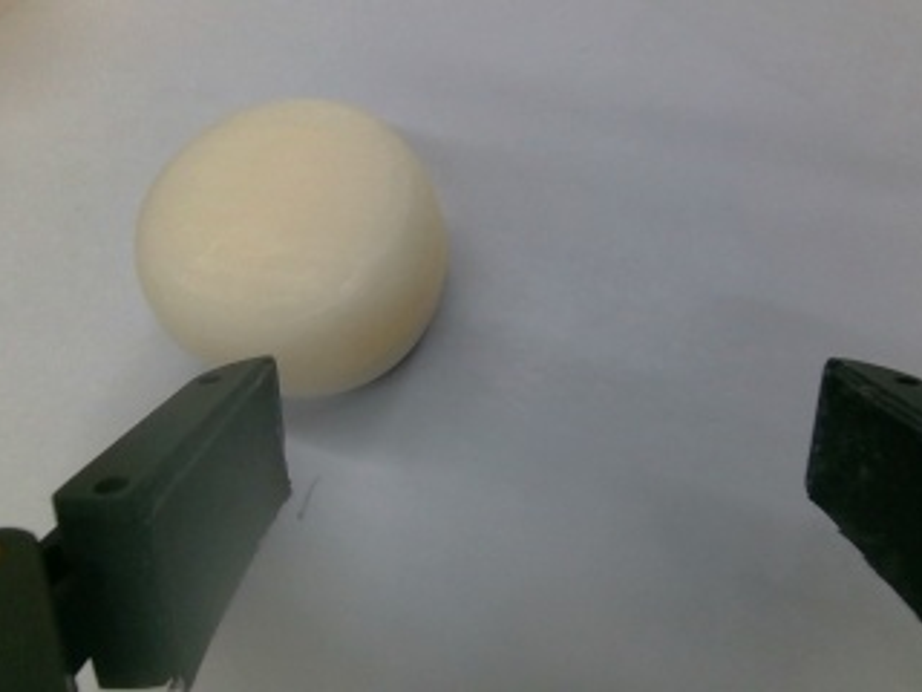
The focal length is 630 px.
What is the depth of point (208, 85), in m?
0.196
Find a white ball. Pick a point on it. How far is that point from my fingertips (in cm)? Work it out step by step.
Where the fingertips would meet: at (538, 382), depth: about 11.2 cm
White ball: at (292, 240), depth: about 13.0 cm
Ahead = object depth - fingertip depth = 13.0 - 11.2 = 1.8 cm
Right of the fingertips: about -4.9 cm
Down from the fingertips: about -2.8 cm
Total distance = sqrt(ahead^2 + right^2 + down^2) = sqrt(1.8^2 + (-4.9)^2 + (-2.8)^2) = 5.9 cm
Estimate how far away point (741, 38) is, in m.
0.187
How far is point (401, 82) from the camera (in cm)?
19.1
